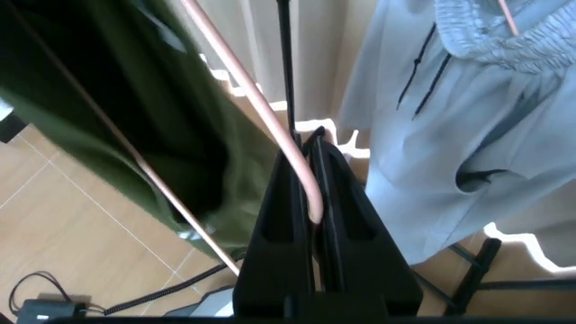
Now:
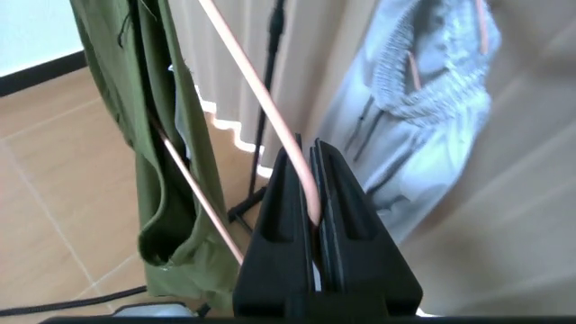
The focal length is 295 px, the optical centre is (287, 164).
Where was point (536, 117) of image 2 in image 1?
out of view
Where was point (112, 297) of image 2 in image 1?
[195, 280]
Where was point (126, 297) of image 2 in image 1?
[207, 277]
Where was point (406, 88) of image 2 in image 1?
[482, 12]
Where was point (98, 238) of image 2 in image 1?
[164, 230]
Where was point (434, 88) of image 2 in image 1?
[563, 18]
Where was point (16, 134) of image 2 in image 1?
[59, 152]
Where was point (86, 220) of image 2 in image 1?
[148, 216]
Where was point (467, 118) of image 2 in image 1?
out of view
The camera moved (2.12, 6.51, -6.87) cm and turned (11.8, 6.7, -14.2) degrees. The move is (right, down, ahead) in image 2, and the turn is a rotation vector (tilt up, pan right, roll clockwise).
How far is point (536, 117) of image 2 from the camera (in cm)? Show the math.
Match in image 1: out of view, so can't triangulate
Depth by eye: about 48.9 cm
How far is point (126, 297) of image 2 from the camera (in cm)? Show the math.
Match in image 1: (207, 277)
Lens distortion: small
With the camera's turn undone = (207, 277) rotated by (-11.8, -6.7, 14.2) degrees = (120, 328)
Disparity in y = 328 - 297 = 31 px
Pixels from centre = 328 - 164 = 164 px
Depth = (focal length * move down - pixels from centre * move ahead) / disparity = (295 * 6.51 - 164 * (-6.87)) / 31 = (1920.45 - (-1126.68)) / 31 = 3047.13 / 31 = 98.3 cm
